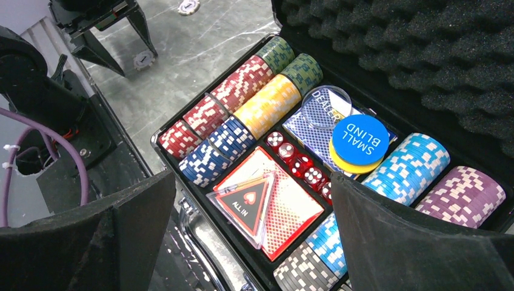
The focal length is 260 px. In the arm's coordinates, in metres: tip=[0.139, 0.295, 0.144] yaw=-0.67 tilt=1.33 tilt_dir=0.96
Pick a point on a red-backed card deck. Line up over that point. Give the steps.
Red-backed card deck: at (295, 209)
Spot straight below the gripper: (284, 213)
Error right in the picture: about 0.010 m
Error up in the picture: about 0.003 m
Picture right, in the arm's axes = (cos(yaw), sin(yaw)) = (cos(-0.67), sin(-0.67)) = (0.784, -0.621)
Picture up, in the arm's axes = (-sin(yaw), cos(yaw)) = (0.621, 0.784)
Move = error right * picture right + error up * picture up = 0.010 * (0.784, -0.621) + 0.003 * (0.621, 0.784) = (0.010, -0.004) m
New position = tip + move = (0.139, 0.295) + (0.010, -0.004) = (0.149, 0.291) m
Length of the move = sqrt(0.010^2 + (-0.004)^2) = 0.011 m
Lined up before the move (within 0.02 m)? 0.011 < 0.02, so yes
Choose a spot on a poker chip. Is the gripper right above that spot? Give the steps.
Poker chip: at (461, 201)
Spot straight below the gripper: (284, 213)
Error right in the picture: about 0.136 m
Error up in the picture: about -0.002 m
Picture right, in the arm's axes = (cos(yaw), sin(yaw)) = (cos(-0.67), sin(-0.67)) = (0.784, -0.621)
Picture up, in the arm's axes = (-sin(yaw), cos(yaw)) = (0.621, 0.784)
Move = error right * picture right + error up * picture up = 0.136 * (0.784, -0.621) + (-0.002) * (0.621, 0.784) = (0.105, -0.086) m
New position = tip + move = (0.139, 0.295) + (0.105, -0.086) = (0.244, 0.209) m
Length of the move = sqrt(0.105^2 + (-0.086)^2) = 0.136 m
Lined up (within 0.02 m)? 0.136 >= 0.02, so no
